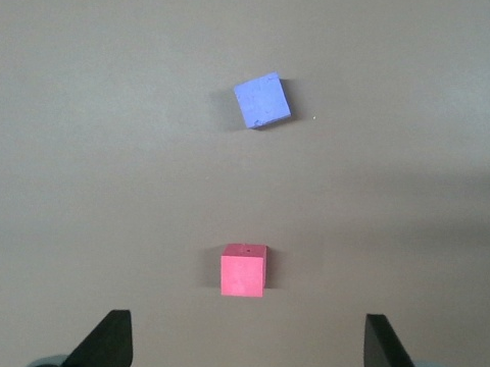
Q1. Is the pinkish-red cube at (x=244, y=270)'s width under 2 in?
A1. No

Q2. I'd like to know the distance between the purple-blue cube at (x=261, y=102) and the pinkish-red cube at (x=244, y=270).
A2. 9.2 in

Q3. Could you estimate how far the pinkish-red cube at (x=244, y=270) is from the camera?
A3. 21.8 in

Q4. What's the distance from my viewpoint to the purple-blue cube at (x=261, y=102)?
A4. 20.4 in

